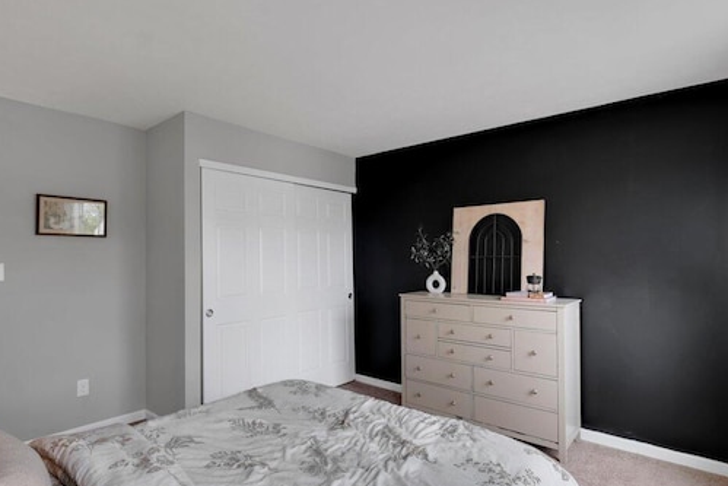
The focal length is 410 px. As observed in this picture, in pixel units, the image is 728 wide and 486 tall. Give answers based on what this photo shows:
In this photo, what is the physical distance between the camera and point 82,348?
2990mm

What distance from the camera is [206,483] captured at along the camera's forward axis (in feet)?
4.18

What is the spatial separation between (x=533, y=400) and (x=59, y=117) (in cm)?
389

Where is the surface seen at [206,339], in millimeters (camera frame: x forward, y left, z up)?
(3025, 1183, -724)

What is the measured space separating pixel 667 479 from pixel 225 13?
3.48 metres

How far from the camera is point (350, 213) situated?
14.6 feet

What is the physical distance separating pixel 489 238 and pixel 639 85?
1428mm

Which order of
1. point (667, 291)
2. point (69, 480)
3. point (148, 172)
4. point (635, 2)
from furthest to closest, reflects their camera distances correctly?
1. point (148, 172)
2. point (667, 291)
3. point (635, 2)
4. point (69, 480)

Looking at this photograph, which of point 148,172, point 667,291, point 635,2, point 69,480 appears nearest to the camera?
point 69,480

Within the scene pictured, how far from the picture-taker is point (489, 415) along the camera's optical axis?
9.63 feet

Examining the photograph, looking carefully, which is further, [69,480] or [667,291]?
[667,291]

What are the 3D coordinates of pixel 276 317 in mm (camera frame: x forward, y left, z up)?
(3572, 773, -658)

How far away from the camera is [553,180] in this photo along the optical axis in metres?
3.20

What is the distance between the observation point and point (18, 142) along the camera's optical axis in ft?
9.12

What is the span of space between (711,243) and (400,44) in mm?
2248

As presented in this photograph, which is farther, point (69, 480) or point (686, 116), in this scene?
point (686, 116)

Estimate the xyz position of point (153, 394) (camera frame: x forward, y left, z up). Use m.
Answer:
(3.19, 1.68, -1.21)

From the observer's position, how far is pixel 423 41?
6.96 ft

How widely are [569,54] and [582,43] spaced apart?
4.6 inches

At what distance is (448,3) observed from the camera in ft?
5.97

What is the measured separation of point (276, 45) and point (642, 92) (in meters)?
2.36

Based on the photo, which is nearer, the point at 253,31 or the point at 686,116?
the point at 253,31

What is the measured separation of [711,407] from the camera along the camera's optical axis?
254 centimetres
